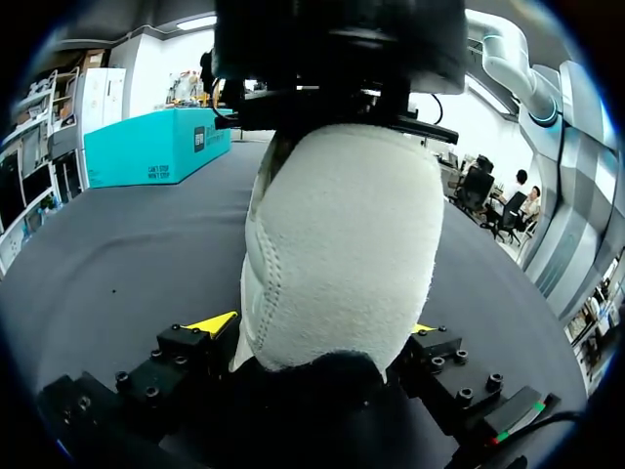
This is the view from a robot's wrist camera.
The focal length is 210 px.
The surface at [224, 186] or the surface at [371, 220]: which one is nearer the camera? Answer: surface at [371, 220]
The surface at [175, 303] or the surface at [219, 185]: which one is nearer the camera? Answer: surface at [175, 303]
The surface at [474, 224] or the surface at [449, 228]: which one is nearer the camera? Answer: surface at [449, 228]
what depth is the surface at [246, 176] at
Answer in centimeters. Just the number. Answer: 36.9
